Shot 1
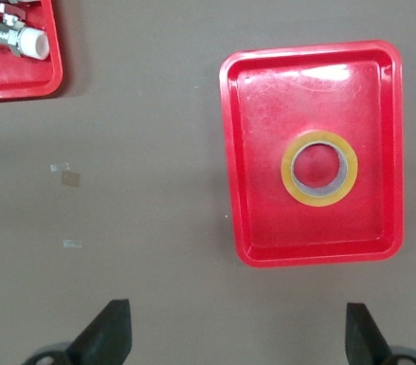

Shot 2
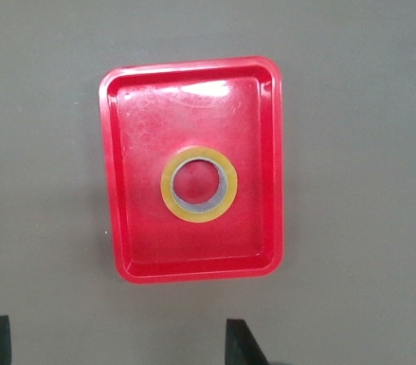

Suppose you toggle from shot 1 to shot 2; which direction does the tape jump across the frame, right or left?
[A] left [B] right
[A]

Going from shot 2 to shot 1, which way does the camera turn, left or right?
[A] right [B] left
[B]

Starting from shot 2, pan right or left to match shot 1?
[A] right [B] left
[B]

